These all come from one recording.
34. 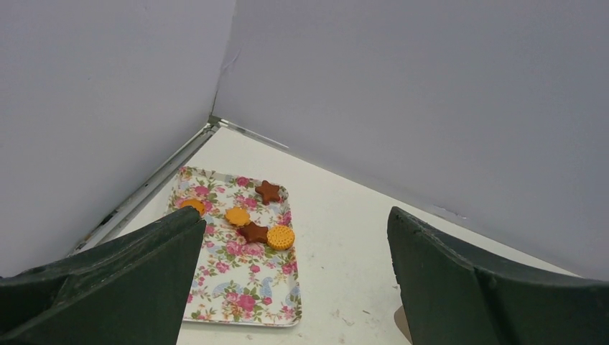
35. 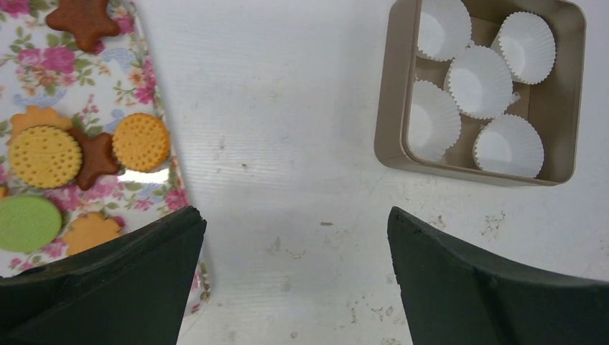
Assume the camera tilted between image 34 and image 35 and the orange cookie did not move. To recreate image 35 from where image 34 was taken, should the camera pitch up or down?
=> Down
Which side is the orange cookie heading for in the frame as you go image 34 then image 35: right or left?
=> Left
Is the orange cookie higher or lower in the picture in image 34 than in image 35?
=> Lower
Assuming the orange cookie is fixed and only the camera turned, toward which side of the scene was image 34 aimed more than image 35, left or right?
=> Left
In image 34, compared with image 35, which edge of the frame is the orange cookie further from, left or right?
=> Left
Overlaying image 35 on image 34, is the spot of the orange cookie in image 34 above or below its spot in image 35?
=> Below
